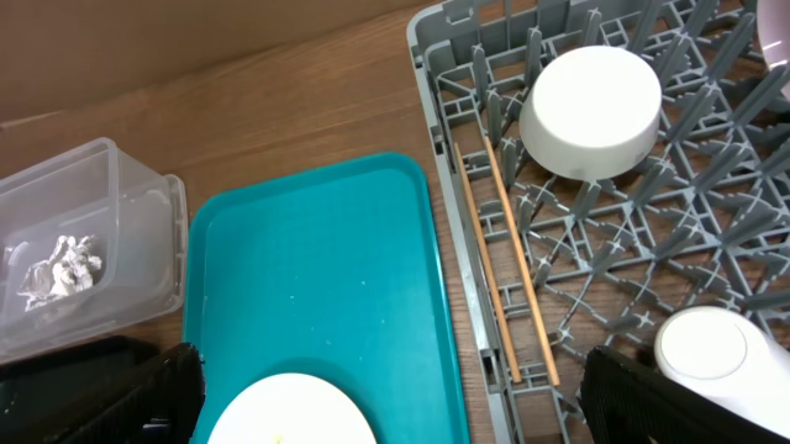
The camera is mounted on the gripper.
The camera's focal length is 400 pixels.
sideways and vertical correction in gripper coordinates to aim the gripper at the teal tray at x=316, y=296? left 8.4 cm, down 18.7 cm
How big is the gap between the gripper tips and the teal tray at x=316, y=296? roughly 35.7 cm
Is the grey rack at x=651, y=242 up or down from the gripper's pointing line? down
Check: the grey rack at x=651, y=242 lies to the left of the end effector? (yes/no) no
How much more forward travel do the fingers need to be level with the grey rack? roughly 24.2 cm
